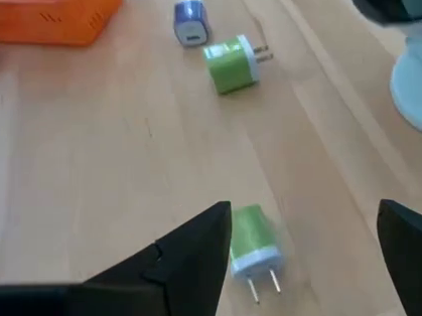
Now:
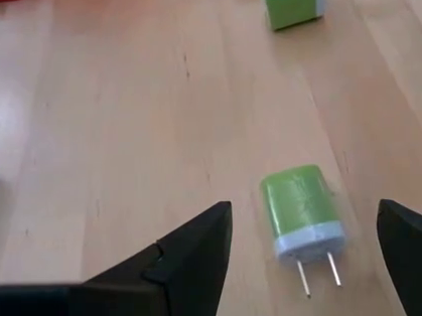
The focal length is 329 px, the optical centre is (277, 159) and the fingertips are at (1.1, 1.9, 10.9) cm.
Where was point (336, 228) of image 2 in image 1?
[274, 250]
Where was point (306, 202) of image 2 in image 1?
[252, 232]
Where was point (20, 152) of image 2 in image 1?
out of view
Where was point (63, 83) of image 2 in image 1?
[35, 148]
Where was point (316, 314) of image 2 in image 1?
out of view
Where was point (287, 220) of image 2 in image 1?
[239, 247]
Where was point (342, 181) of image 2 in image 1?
[279, 211]
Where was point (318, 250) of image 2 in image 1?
[263, 267]
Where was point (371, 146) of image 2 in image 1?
[299, 183]
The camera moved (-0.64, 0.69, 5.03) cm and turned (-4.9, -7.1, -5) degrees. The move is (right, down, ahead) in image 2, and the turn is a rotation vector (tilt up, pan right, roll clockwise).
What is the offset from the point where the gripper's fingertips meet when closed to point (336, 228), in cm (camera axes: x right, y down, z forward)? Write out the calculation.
Same point in image 1: (274, 250)
Lens distortion: small
Without the rotation = (274, 250) rotated by (4.9, 7.1, 5) degrees = (308, 222)
Shift in x = 308 - 336 = -28 px
Pixels from centre = 308 - 277 = 31 px
Depth = (focal length × move right - pixels from centre × move ahead) / shift = (329 × (-0.64) - 31 × 5.03) / (-28) = (-210.56 - 155.93) / (-28) = -366.49 / (-28) = 13.1 cm
Right of the camera = (x - centre x) × depth / focal length = (336 - 277) × 13.1 / 329 = 2.3 cm
Down from the camera = (y - centre y) × depth / focal length = (228 - 159) × 13.1 / 329 = 2.7 cm
From the fingertips = (right, down, depth) - fingertips = (2.3, 2.7, 13.1) - (1.1, 1.9, 10.9) = (1.2, 0.8, 2.2) cm
Between the fingers? no
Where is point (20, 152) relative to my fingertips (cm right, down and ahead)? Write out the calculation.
Same point in image 1: out of view, so can't triangulate
Depth by eye ≈ 20.9 cm
Right of the camera ≈ -16.5 cm
Down from the camera ≈ -0.5 cm
From the fingertips = (right, down, depth) - fingertips = (-16.5, -0.5, 20.9) - (1.1, 1.9, 10.9) = (-17.6, -2.4, 10.0) cm
Between the fingers? no
